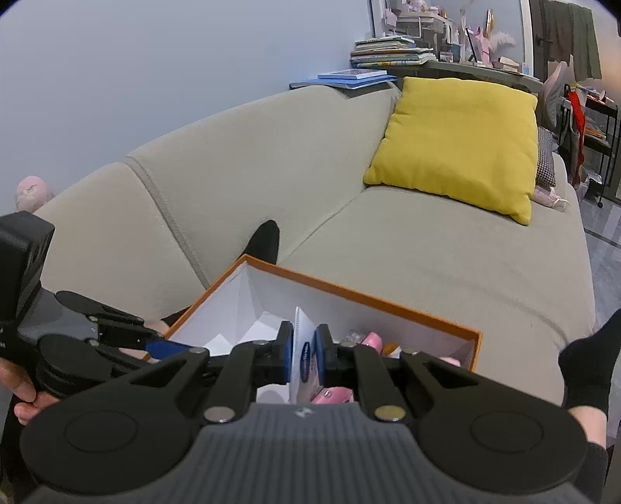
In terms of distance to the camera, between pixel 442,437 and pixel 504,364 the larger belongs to pixel 504,364.
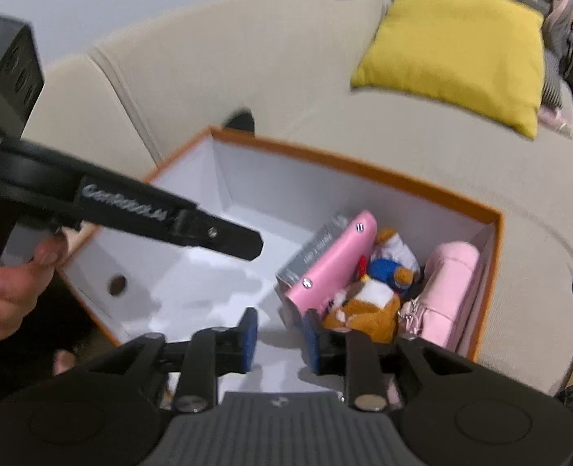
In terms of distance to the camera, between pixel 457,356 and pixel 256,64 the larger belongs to pixel 256,64.
